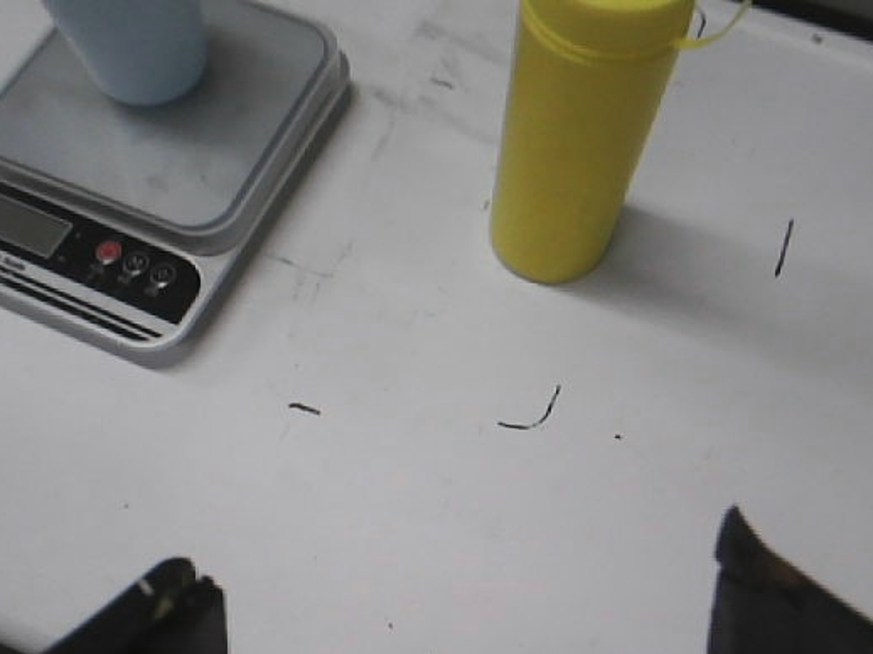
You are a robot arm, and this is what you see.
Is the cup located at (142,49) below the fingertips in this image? No.
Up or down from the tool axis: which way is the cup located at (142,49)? It's up.
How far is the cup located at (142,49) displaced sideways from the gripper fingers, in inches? 5.5 inches left, approximately.
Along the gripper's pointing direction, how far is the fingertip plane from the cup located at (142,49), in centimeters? Something like 29.9 centimeters.
